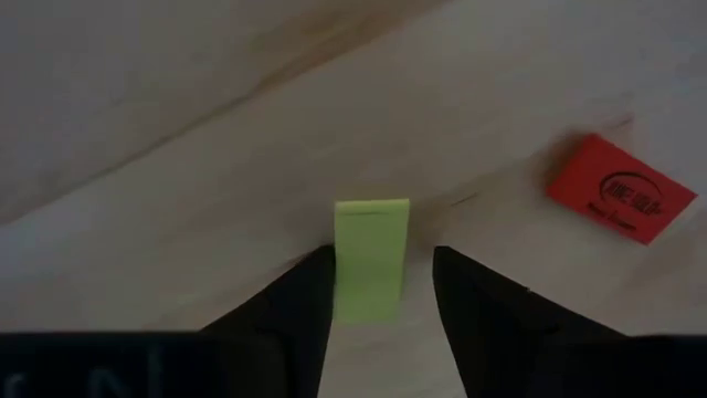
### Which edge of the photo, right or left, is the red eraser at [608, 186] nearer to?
right

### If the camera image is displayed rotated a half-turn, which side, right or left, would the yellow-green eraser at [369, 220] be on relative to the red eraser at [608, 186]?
right

